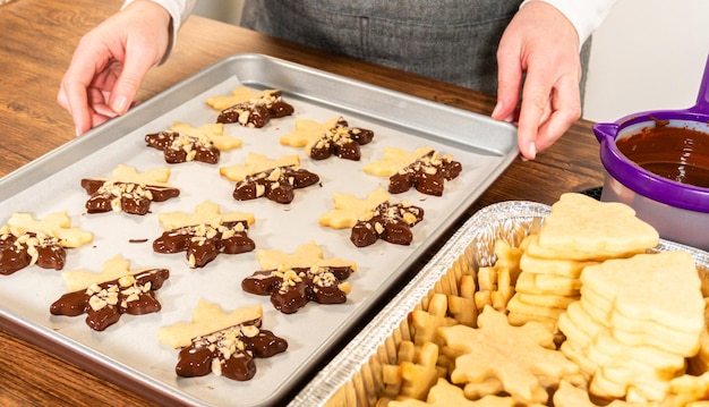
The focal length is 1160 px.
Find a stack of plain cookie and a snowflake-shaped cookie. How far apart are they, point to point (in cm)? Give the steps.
Stack of plain cookie: pixel (572, 254), depth ≈ 67.0 cm
Snowflake-shaped cookie: pixel (221, 341), depth ≈ 71.6 cm
Offset in the image plane ≈ 21.5 cm
Depth offset = 71.6 - 67.0 = 4.6 cm
Distance = √(offset in the image plane² + depth offset²) = √(21.5² + 4.6²) = 22.0 cm
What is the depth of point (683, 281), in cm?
64.5
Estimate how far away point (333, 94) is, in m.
1.018
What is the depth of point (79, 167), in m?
0.895
